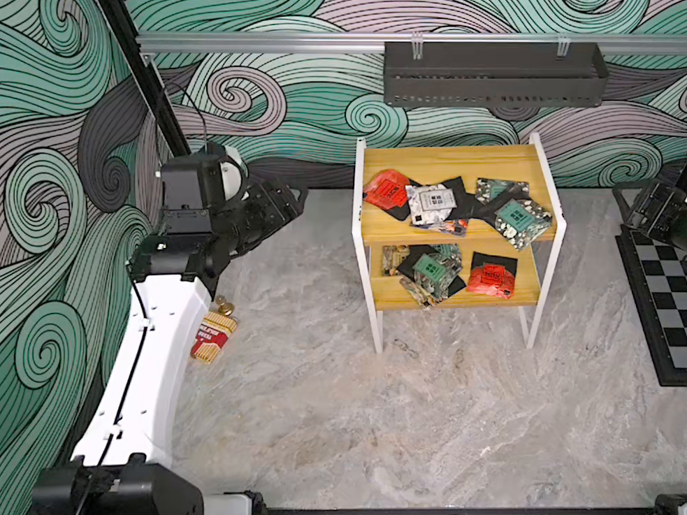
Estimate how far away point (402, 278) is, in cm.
86.9
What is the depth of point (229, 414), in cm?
88.5
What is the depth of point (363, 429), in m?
0.86
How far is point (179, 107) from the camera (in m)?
1.11
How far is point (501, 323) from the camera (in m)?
1.02
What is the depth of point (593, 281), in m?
1.07
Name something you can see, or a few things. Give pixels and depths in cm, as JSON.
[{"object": "jasmine tea bag lower shelf", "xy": [432, 274], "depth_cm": 86.3}]
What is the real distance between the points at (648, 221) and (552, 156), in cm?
62.0
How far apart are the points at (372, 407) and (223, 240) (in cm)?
46.7
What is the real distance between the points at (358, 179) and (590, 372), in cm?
55.7
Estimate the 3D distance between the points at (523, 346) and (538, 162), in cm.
37.5
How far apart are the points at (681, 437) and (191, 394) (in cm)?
85.7
